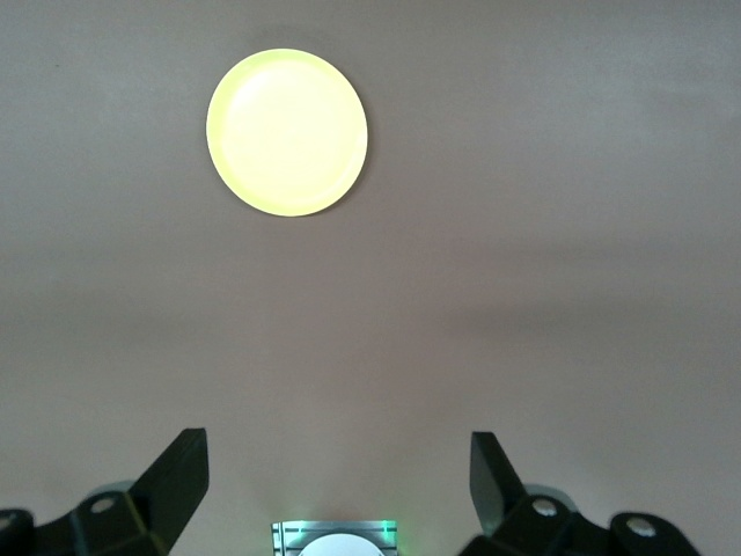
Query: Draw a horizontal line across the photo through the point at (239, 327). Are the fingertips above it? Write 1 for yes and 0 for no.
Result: 0
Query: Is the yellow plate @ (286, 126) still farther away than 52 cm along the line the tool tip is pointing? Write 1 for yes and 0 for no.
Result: 0
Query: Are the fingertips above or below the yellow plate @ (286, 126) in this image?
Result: below
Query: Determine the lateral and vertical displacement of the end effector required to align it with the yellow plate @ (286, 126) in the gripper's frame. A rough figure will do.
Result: 9 cm to the left / 20 cm up
